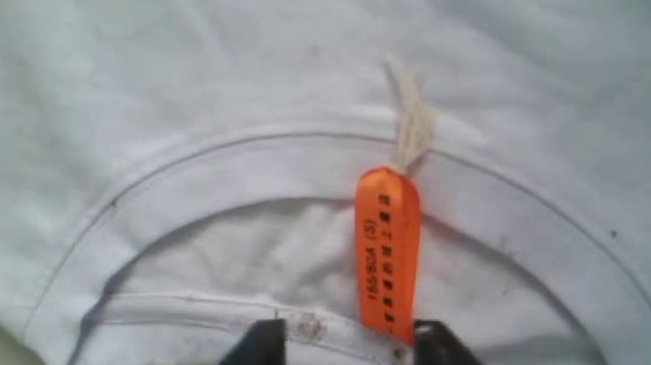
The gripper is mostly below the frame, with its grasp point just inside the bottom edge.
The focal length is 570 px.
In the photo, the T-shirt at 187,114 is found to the left of the gripper.
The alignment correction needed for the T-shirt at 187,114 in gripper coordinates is 48 millimeters to the left and 39 millimeters up.
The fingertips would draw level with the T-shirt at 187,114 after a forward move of 66 millimeters.
